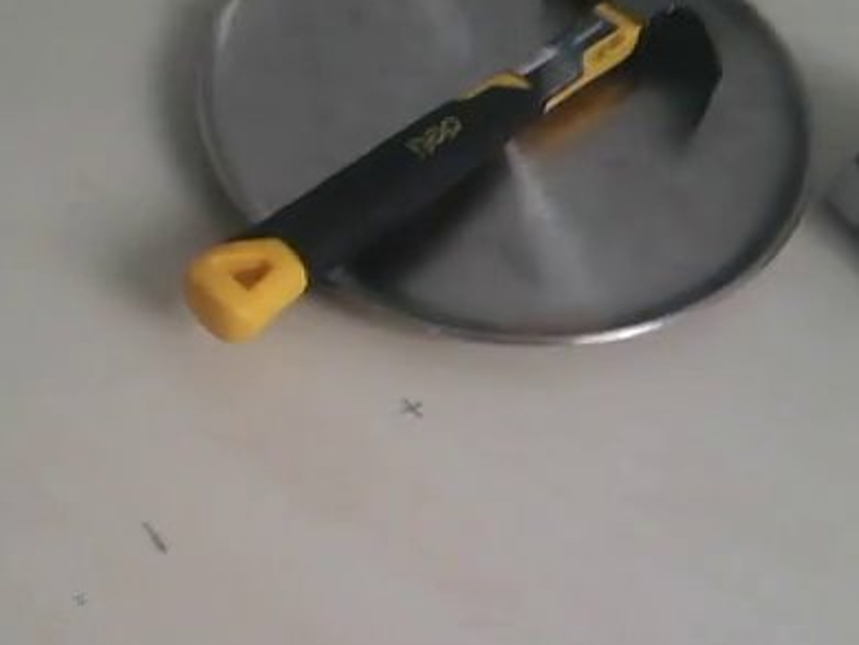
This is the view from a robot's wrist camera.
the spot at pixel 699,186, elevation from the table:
0 cm
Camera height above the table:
34 cm
